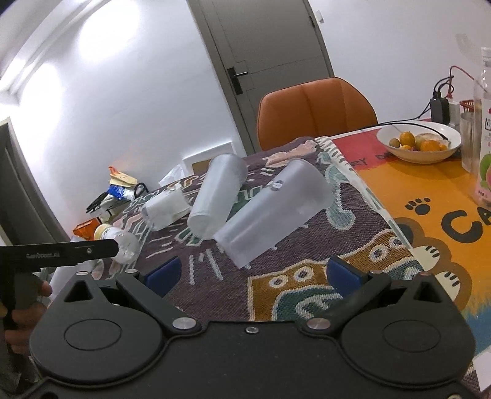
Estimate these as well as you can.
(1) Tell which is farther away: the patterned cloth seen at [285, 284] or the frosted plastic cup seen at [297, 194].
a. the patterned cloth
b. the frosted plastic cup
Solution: b
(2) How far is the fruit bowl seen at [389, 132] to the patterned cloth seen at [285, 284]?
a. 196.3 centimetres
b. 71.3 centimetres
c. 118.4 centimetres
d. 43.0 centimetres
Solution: d
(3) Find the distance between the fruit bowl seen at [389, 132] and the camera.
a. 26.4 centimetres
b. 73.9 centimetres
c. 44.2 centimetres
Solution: c
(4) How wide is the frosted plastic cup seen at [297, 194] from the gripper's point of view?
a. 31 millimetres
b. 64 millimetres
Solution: b
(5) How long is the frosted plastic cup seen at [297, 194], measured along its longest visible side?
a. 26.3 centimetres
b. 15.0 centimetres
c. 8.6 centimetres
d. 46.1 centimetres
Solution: b
